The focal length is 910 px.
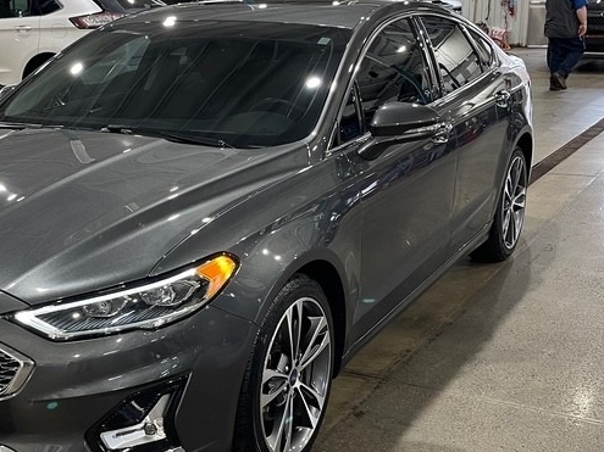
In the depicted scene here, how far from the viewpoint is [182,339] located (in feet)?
7.46

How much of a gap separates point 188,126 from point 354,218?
69 cm

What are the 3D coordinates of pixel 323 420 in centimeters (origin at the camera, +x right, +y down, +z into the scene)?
(7, 68, 322)

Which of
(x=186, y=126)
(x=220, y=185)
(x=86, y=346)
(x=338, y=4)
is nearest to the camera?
(x=86, y=346)

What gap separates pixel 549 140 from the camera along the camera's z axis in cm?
934

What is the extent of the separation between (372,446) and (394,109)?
114 cm

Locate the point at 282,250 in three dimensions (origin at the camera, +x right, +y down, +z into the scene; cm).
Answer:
(-6, 7, 260)

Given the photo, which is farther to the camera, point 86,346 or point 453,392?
point 453,392

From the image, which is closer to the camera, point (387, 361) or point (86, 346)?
point (86, 346)

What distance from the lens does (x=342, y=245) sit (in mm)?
2949

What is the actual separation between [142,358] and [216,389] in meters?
0.25

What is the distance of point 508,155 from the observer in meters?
4.85

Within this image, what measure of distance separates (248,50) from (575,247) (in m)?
2.80

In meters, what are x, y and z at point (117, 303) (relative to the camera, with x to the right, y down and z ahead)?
(-0.46, 0.20, 2.25)

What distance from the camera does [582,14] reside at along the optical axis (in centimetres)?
1327

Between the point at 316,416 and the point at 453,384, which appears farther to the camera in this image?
the point at 453,384

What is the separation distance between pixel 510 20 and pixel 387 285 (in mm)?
21337

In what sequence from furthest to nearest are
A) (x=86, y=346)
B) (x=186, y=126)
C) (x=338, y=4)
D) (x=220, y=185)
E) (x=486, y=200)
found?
(x=486, y=200), (x=338, y=4), (x=186, y=126), (x=220, y=185), (x=86, y=346)

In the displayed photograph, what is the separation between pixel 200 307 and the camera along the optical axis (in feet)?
7.63

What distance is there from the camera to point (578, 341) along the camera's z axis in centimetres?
408

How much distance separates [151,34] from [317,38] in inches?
30.7

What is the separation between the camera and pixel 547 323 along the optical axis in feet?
14.1

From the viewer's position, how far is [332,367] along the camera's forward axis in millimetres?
3025
